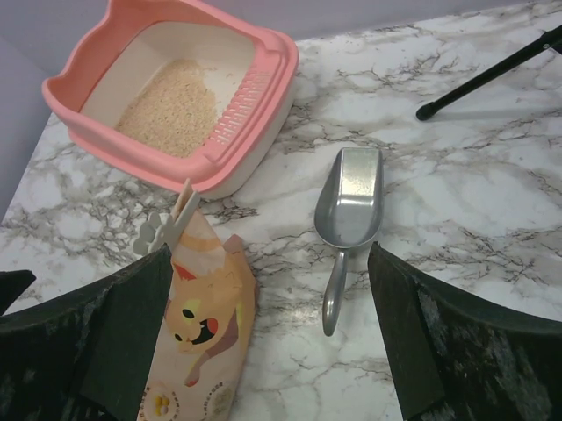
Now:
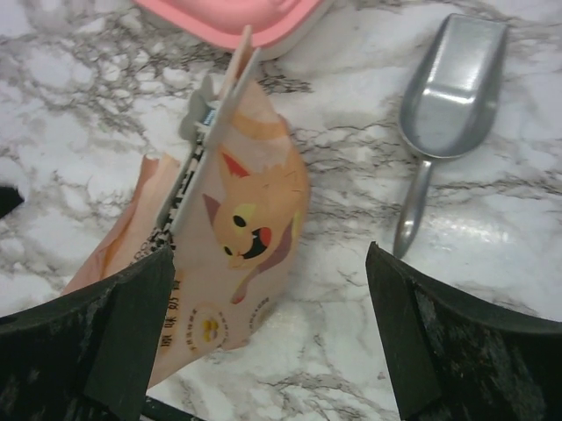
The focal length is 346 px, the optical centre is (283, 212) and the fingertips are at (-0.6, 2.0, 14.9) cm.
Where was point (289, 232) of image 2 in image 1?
[234, 322]
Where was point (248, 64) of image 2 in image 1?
[188, 201]
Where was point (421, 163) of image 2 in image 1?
[338, 255]
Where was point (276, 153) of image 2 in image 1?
[216, 260]
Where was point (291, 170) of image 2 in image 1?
[229, 271]
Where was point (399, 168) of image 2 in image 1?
[329, 262]
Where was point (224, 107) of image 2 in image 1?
[164, 230]
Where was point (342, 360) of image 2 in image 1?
out of view
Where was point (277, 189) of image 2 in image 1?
[220, 286]
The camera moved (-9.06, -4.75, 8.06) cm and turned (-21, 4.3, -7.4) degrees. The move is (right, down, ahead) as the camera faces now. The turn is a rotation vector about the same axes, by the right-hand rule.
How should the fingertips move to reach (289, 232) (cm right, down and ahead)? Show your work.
In image 1: (234, 322)
Lens distortion: small
With the camera's turn undone = (234, 322) rotated by (21, -4.3, 7.4) degrees = (204, 184)
Shift in x = 204 - 289 = -85 px
Pixels from centre = 204 - 283 = -79 px
Depth = (focal length * move right - pixels from centre * move ahead) / shift = (346 * (-9.06) - (-79) * 8.06) / (-85) = (-3134.76 - (-636.74)) / (-85) = -2498.02 / (-85) = 29.4 cm
Right of the camera = (x - centre x) * depth / focal length = (289 - 283) * 29.4 / 346 = 0.5 cm
Down from the camera = (y - centre y) * depth / focal length = (232 - 212) * 29.4 / 346 = 1.7 cm
From the fingertips = (right, down, depth) - fingertips = (0.5, 1.7, 29.4) - (-0.6, 2.0, 14.9) = (1.1, -0.3, 14.5) cm
Between the fingers? no
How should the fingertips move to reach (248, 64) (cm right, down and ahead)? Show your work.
In image 1: (188, 201)
Lens distortion: small
With the camera's turn undone = (188, 201) rotated by (21, -4.3, 7.4) degrees = (160, 49)
Shift in x = 160 - 248 = -88 px
Pixels from centre = 160 - 283 = -123 px
Depth = (focal length * move right - pixels from centre * move ahead) / shift = (346 * (-9.06) - (-123) * 8.06) / (-88) = (-3134.76 - (-991.38)) / (-88) = -2143.38 / (-88) = 24.4 cm
Right of the camera = (x - centre x) * depth / focal length = (248 - 283) * 24.4 / 346 = -2.5 cm
Down from the camera = (y - centre y) * depth / focal length = (64 - 212) * 24.4 / 346 = -10.4 cm
From the fingertips = (right, down, depth) - fingertips = (-2.5, -10.4, 24.4) - (-0.6, 2.0, 14.9) = (-1.9, -12.4, 9.5) cm
Between the fingers? no
